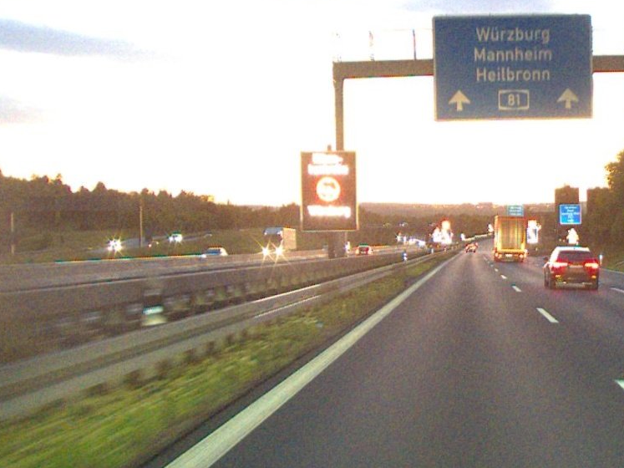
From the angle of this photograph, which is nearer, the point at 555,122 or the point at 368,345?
the point at 368,345

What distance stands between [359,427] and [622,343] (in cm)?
1072

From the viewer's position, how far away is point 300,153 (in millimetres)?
42882

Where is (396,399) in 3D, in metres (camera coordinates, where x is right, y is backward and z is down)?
(0.85, -13.51, 1.58)

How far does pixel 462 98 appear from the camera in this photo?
46.3 metres

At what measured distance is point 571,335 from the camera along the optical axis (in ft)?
77.0

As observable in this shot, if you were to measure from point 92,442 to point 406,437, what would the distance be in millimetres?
2501

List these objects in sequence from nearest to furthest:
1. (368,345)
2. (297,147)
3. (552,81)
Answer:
(368,345)
(297,147)
(552,81)

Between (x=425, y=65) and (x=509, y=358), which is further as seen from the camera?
(x=425, y=65)

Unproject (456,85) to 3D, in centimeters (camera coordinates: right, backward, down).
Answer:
(496, -4630, -486)

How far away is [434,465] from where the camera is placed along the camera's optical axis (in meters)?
9.46

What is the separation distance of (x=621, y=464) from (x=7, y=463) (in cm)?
417

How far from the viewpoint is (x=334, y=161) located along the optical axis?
43017 millimetres

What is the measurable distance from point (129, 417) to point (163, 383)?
3582 millimetres

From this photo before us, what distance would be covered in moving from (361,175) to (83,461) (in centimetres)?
3339

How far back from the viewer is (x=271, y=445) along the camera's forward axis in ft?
34.6

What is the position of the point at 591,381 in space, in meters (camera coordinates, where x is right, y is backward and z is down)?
(3.22, -15.40, 1.63)

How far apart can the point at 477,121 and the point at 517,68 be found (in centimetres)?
222

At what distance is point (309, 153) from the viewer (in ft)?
142

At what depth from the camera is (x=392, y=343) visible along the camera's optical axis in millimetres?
21004

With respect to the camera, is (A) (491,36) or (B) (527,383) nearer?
(B) (527,383)

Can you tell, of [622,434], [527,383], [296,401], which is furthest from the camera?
[527,383]

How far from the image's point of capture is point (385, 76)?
154ft
